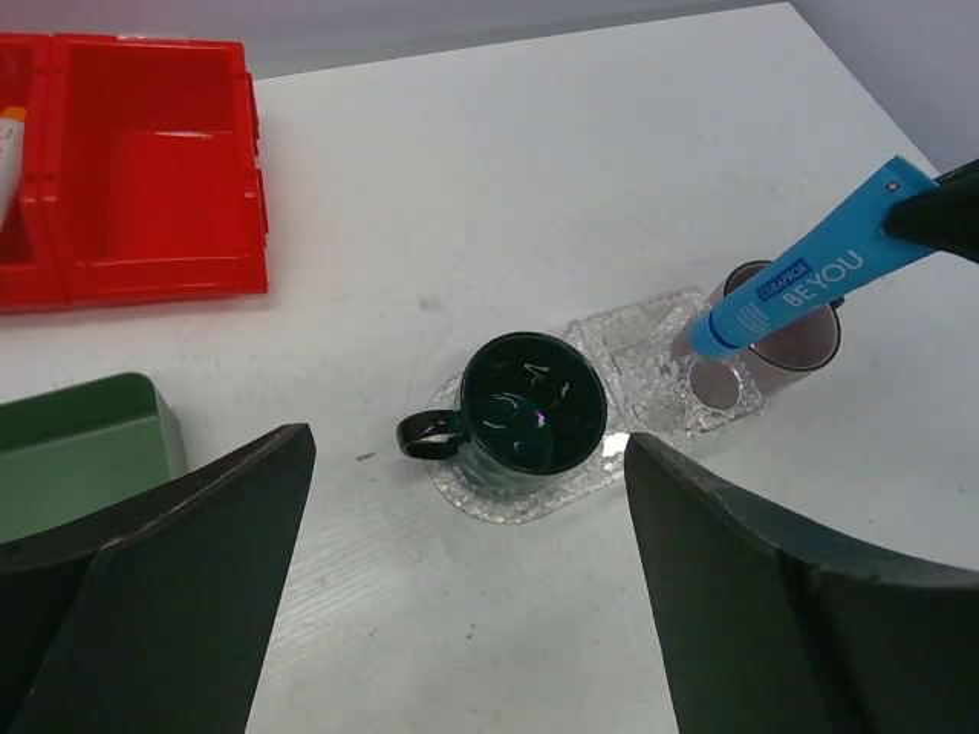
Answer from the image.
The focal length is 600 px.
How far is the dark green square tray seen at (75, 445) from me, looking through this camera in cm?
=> 36.5 centimetres.
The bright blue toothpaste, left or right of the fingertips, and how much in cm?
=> Right: 15.2 centimetres.
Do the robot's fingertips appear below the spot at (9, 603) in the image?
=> No.
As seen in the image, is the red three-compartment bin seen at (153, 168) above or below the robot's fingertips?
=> Above.
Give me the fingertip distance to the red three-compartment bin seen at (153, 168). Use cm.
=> 43.3 centimetres.
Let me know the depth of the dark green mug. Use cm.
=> 41.2 centimetres.
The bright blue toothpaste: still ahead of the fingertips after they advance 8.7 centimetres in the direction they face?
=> Yes.
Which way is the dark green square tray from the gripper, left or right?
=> Left.
